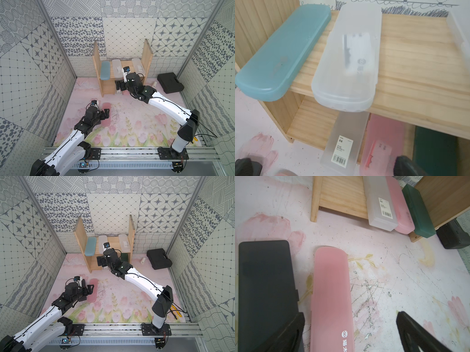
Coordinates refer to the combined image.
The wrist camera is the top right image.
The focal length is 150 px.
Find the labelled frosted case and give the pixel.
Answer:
[344, 140]

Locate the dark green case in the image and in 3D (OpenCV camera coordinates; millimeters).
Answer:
[433, 156], at (153, 125, 349)

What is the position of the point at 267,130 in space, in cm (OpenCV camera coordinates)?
(-26.9, 12.5, 44.5)

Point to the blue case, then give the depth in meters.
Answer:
(283, 51), 0.206 meters

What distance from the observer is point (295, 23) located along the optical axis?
0.252m

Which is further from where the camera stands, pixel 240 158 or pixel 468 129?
pixel 240 158

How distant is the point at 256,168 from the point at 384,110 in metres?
0.382

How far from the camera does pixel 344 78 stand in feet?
0.597

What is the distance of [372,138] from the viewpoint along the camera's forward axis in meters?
0.366

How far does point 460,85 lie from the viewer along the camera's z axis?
0.205m

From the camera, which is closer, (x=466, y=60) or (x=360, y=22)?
(x=466, y=60)

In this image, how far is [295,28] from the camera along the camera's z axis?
0.793ft

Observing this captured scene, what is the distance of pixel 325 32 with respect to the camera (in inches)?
10.54

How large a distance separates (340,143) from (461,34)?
0.274 m

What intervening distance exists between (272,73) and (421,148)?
325mm

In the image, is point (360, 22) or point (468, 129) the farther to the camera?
point (360, 22)

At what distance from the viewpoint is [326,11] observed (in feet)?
0.910

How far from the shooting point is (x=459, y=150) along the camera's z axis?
36.3cm

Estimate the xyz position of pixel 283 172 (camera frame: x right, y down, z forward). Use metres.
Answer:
(-0.183, 0.207, 0.384)

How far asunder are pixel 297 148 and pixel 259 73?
11.93 inches
